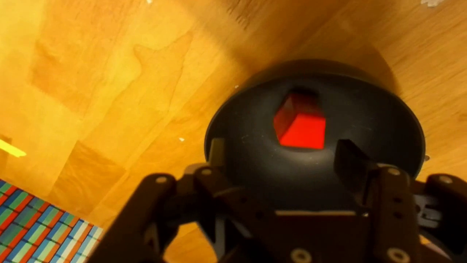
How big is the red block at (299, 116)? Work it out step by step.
Actual size ~ 4.9 cm
Opposite edges: (297, 147), (302, 93)
Size in the image = sqrt((302 - 297)**2 + (147 - 93)**2) = 54 px
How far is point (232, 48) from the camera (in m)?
0.235
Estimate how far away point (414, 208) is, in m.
0.090
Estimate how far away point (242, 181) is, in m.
0.286
